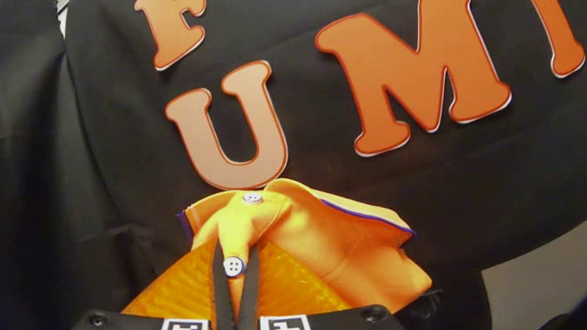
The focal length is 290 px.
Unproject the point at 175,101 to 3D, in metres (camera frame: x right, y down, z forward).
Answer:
(-0.312, -0.191, 0.722)

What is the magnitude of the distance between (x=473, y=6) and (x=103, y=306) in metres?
1.26

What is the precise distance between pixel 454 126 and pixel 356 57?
0.27m

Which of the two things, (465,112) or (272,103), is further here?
(272,103)

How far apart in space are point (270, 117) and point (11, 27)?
905 mm

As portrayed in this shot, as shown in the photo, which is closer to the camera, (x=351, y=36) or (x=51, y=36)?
(x=351, y=36)

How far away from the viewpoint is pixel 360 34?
0.55m

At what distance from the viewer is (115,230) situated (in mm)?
727

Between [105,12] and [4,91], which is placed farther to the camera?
[105,12]

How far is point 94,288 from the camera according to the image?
0.62m

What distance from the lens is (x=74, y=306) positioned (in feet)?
1.80

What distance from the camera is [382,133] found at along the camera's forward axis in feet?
1.98

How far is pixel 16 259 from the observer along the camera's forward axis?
44.6 centimetres

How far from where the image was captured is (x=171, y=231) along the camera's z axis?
82.4cm

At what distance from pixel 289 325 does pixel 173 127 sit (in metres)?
0.76

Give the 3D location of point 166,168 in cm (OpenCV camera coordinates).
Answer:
(-36.0, 2.0, 79.3)

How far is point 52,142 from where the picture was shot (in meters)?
0.64

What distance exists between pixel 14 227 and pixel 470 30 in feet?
3.85

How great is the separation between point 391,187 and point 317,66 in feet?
1.13

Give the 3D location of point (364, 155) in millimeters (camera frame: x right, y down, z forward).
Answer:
(154, -20, 626)

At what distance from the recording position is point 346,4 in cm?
54.5
